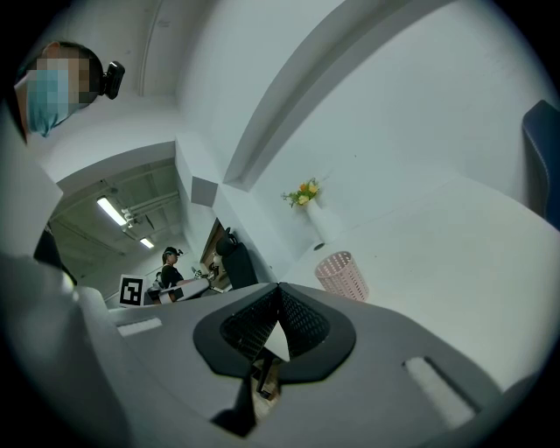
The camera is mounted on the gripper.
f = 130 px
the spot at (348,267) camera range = 21cm
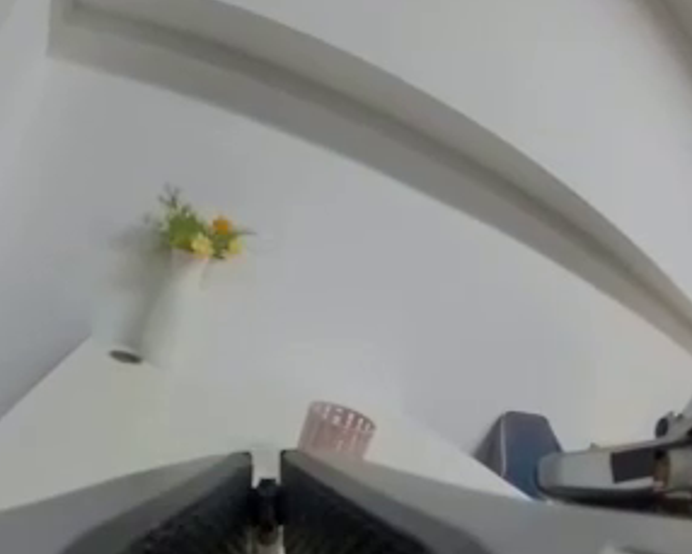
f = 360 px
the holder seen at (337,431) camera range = 39cm
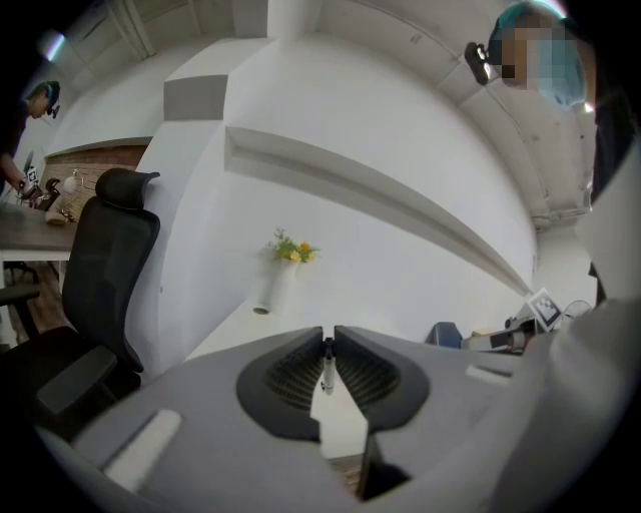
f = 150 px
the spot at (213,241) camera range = 62cm
